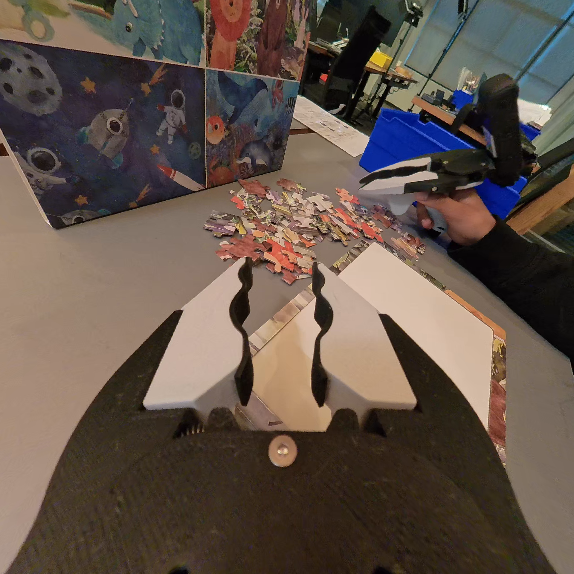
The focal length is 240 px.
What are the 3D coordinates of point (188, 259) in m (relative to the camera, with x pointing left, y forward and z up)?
(0.088, 0.216, 0.024)

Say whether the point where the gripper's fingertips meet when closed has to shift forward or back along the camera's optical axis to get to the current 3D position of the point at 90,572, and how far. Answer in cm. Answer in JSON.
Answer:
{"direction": "back", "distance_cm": 11.6}

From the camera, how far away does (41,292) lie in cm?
15.9

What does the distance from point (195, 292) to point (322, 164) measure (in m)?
0.379

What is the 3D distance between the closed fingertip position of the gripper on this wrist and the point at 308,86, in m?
2.505

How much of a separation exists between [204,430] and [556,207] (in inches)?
119.35

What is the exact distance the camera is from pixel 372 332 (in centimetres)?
8.5

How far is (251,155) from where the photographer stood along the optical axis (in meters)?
0.318

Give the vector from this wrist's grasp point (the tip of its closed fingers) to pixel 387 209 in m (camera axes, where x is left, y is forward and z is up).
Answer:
(-0.178, 0.274, 0.122)

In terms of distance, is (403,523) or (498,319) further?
(498,319)

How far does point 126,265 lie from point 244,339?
0.162 metres

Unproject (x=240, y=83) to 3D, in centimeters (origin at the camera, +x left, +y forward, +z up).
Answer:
(4.8, 24.6, 20.8)

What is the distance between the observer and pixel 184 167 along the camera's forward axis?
24.9 centimetres

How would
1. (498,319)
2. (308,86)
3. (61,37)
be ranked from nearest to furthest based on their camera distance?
(61,37), (498,319), (308,86)

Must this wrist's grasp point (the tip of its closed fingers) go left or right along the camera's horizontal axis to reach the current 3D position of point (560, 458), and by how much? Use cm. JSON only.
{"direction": "right", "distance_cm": 24.5}

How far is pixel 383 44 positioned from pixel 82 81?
585.2 centimetres

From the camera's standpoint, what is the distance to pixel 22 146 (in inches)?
5.92

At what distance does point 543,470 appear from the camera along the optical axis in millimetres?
203

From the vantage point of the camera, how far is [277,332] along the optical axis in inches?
7.86

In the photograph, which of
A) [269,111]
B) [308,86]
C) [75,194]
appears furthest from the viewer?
[308,86]

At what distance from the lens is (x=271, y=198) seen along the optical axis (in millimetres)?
319

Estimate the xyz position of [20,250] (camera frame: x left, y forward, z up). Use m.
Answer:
(0.189, 0.171, 0.026)

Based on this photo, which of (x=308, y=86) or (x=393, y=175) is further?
(x=308, y=86)

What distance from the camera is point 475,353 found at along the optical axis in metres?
0.266

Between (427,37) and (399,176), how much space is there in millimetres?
6535

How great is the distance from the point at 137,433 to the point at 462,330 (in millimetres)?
333

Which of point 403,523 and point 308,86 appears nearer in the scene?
point 403,523
